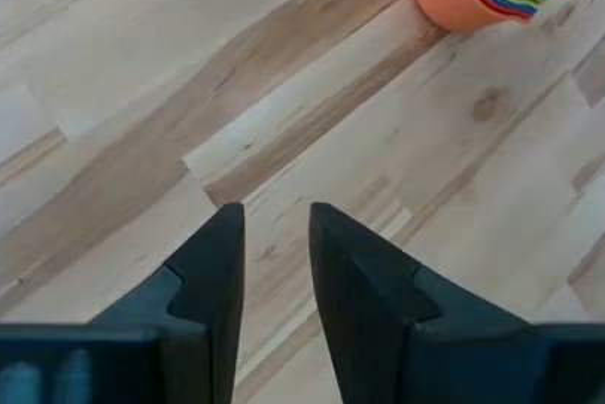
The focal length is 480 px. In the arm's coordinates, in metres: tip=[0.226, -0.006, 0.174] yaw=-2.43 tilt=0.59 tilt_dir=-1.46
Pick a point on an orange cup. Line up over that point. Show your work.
Orange cup: at (452, 6)
Where the gripper would land: (146, 213)
Offset right in the picture ~ 0.203 m
Offset up in the picture ~ 0.141 m
Picture right, in the arm's axes = (cos(yaw), sin(yaw)) = (cos(-2.43), sin(-2.43)) = (-0.757, -0.653)
Picture up, in the arm's axes = (-sin(yaw), cos(yaw)) = (0.653, -0.757)
Move = offset right * picture right + offset up * picture up = 0.203 * (-0.757, -0.653) + 0.141 * (0.653, -0.757) = (-0.062, -0.239) m
Goal = tip + move = (0.226, -0.006) + (-0.062, -0.239) = (0.164, -0.245) m
Length of the move = sqrt((-0.062)**2 + (-0.239)**2) = 0.247 m
Lined up to begin with (within 0.02 m)? 0.247 >= 0.02, so no
